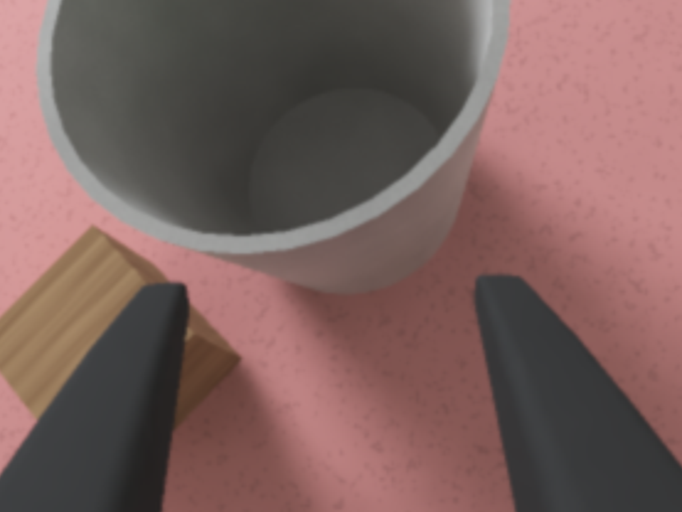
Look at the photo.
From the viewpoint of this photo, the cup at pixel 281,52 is 23 cm away.
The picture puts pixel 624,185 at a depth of 23 cm.
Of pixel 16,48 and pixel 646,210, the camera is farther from pixel 16,48.
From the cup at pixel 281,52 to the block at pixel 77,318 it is 9 cm.
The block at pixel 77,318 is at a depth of 21 cm.
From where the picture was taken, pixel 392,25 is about 21 cm away.
